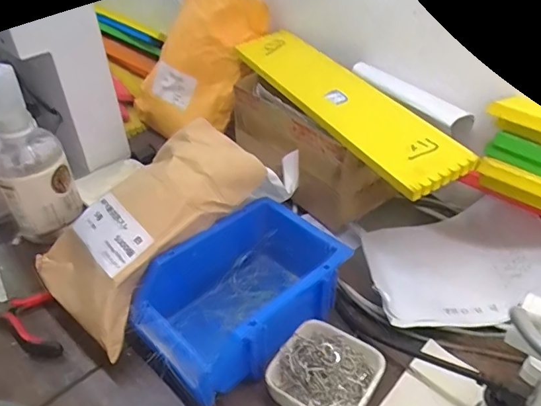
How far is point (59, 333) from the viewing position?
0.464 m

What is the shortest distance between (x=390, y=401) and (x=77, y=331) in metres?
0.338

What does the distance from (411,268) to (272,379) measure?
0.651ft

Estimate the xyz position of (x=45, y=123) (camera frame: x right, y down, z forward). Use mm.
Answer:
(-287, -102, 620)

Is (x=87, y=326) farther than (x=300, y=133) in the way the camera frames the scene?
No

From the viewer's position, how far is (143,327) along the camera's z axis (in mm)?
441

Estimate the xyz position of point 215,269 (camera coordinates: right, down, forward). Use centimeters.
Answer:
(-5.4, 6.6, 48.3)

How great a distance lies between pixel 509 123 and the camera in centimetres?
45.7

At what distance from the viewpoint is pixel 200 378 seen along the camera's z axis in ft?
1.273

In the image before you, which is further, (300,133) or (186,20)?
(186,20)

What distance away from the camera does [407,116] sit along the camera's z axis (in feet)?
1.620

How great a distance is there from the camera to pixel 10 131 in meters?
0.504

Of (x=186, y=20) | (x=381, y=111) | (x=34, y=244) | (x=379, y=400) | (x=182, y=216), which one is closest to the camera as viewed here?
(x=379, y=400)

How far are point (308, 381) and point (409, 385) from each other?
3.62 inches

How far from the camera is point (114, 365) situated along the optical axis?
44.2 cm

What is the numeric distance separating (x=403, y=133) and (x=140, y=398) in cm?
34.6

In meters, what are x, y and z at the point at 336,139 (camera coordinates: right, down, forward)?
(0.068, -0.066, 0.504)

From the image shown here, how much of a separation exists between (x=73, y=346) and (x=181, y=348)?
126mm

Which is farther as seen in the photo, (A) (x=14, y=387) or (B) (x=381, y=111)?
(B) (x=381, y=111)

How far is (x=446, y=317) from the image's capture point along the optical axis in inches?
18.29

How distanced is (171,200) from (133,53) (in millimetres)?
528

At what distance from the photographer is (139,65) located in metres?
0.918

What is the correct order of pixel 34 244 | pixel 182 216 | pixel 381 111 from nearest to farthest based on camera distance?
pixel 182 216, pixel 381 111, pixel 34 244
